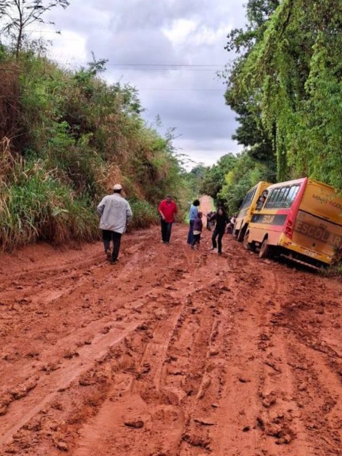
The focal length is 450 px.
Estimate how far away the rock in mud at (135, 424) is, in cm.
310.9
